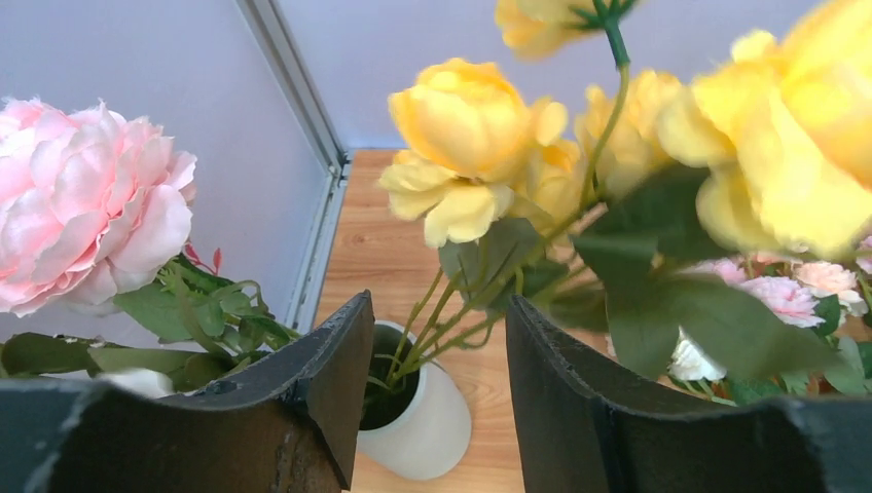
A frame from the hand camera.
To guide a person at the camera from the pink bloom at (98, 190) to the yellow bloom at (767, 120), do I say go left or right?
right
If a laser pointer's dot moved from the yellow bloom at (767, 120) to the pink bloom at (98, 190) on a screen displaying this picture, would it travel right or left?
left
